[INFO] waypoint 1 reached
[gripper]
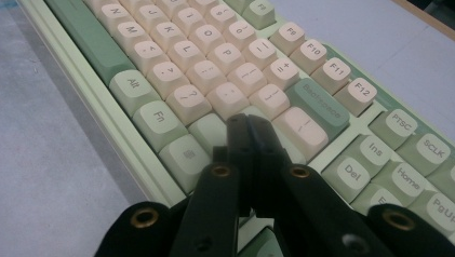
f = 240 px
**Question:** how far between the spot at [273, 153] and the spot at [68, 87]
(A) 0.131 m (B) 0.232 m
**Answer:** (A)

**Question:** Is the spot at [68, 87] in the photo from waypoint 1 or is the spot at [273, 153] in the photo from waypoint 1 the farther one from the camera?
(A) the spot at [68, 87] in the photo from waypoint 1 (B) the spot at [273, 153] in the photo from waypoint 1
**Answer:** (A)

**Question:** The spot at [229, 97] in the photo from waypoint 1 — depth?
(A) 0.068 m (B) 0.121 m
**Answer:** (B)

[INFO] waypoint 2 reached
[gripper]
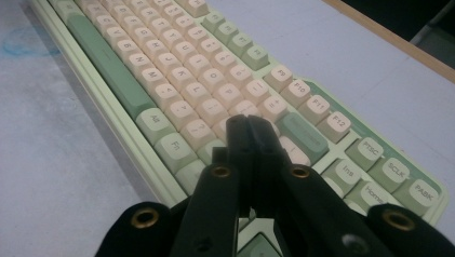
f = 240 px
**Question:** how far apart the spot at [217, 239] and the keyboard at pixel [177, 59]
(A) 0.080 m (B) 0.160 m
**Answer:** (B)

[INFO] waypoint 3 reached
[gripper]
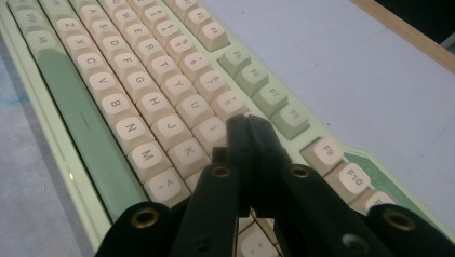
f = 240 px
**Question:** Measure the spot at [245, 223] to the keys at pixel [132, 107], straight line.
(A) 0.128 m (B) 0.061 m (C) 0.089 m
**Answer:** (C)

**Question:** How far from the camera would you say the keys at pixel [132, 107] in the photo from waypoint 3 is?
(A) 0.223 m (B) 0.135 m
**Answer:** (B)

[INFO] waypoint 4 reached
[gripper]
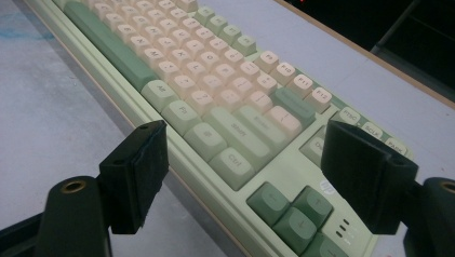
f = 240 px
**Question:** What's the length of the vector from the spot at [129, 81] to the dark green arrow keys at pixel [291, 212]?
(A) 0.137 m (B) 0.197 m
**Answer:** (A)

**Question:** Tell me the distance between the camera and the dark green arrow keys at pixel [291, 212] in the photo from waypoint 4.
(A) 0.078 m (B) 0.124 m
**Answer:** (B)

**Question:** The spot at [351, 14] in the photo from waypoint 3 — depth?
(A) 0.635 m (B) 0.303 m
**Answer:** (B)

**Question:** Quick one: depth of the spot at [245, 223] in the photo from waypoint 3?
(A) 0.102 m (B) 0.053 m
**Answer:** (A)

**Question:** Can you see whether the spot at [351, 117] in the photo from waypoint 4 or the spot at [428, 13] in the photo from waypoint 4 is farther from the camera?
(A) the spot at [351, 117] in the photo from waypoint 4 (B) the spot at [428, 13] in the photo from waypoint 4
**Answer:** (B)

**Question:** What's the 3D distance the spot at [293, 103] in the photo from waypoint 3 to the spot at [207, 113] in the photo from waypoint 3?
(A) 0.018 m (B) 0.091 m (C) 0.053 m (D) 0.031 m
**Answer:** (C)

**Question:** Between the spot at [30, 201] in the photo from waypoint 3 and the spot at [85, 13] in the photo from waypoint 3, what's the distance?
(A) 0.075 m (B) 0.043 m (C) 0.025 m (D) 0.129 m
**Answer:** (D)

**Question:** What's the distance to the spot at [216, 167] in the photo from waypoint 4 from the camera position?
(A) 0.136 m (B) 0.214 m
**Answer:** (A)

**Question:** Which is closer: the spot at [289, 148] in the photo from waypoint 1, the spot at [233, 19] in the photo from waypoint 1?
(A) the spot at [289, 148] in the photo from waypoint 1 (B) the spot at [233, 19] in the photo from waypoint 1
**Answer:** (A)

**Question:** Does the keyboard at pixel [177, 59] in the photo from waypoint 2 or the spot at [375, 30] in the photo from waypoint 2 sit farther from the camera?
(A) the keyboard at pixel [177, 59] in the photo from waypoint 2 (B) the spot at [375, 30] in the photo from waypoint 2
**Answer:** (B)

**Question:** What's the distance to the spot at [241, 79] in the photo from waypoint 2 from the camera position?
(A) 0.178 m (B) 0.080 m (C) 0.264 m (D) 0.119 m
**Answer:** (A)

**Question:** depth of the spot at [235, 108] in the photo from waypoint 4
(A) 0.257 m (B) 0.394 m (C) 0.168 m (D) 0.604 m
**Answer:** (C)

